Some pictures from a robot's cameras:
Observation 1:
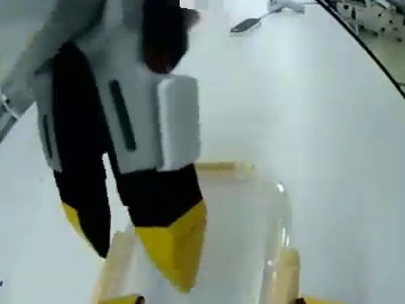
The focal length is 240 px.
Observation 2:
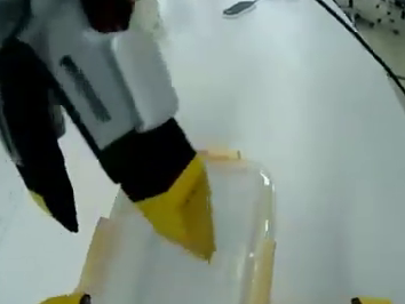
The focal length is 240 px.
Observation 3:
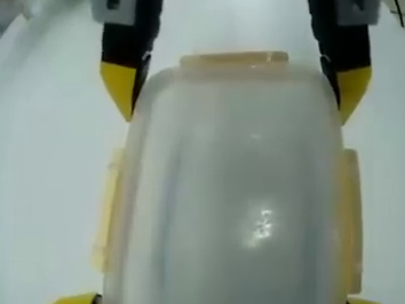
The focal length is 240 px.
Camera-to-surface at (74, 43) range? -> about 341 mm
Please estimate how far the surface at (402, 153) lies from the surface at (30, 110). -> about 457 mm
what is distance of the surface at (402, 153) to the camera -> about 151 mm
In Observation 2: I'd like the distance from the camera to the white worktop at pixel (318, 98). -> about 286 mm
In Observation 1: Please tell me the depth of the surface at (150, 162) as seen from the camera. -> about 75 mm
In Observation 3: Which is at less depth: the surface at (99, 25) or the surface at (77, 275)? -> the surface at (77, 275)
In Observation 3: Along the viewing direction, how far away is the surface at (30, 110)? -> about 298 mm
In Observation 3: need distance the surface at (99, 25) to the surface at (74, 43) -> about 51 mm
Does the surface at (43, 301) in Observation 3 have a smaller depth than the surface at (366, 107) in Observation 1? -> yes
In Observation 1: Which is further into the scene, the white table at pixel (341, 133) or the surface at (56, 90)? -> the white table at pixel (341, 133)
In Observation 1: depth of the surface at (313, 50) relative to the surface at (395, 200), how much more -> about 241 mm
